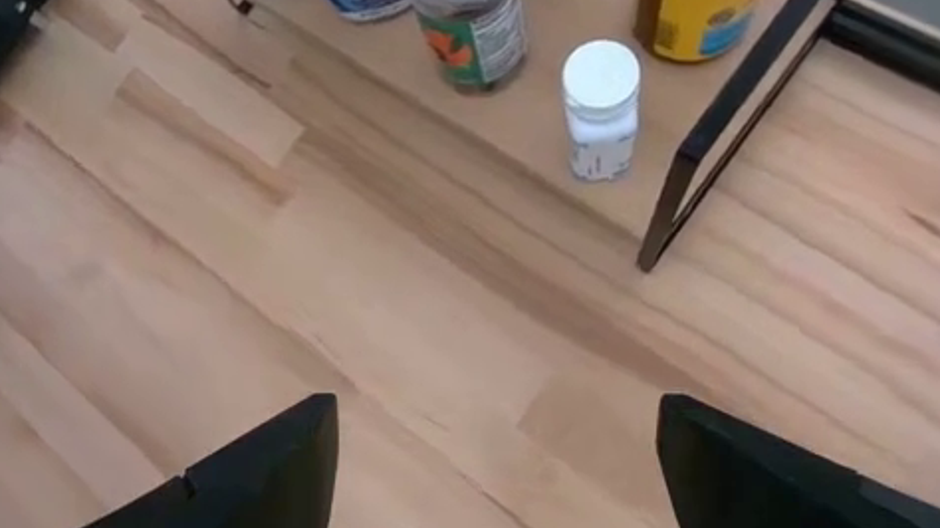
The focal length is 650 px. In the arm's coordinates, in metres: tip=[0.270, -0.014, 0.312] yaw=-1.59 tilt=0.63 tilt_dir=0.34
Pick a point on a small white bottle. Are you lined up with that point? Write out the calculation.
Small white bottle: at (601, 64)
Where the gripper would land if lowered vertically: (585, 445)
Offset right in the image ≈ 0.022 m
Offset up in the image ≈ 0.190 m
Image right, in the arm's axes = (cos(yaw), sin(yaw)) = (cos(-1.59), sin(-1.59)) = (-0.019, -1.000)
Image up, in the arm's axes = (-sin(yaw), cos(yaw)) = (1.000, -0.019)
Move = offset right * image right + offset up * image up = 0.022 * (-0.019, -1.000) + 0.190 * (1.000, -0.019) = (0.190, -0.026) m
Target = tip + move = (0.270, -0.014) + (0.190, -0.026) = (0.460, -0.040) m
Distance to move = sqrt(0.190^2 + (-0.026)^2) = 0.192 m
Lined up (within 0.02 m)? 0.192 >= 0.02, so no
